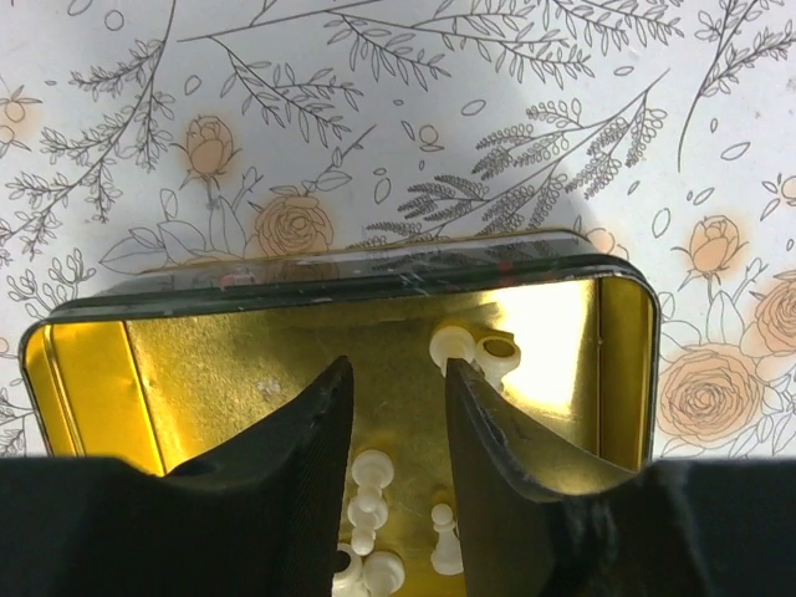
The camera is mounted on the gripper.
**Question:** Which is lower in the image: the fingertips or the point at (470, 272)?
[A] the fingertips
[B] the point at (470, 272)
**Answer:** [A]

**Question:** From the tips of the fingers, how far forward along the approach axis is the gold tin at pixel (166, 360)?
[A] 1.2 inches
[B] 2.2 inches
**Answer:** [A]

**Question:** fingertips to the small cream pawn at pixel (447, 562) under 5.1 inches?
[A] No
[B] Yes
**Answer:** [B]

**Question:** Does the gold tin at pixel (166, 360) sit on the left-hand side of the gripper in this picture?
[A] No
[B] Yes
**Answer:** [B]

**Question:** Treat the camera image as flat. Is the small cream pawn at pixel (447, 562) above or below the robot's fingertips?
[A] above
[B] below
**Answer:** [B]

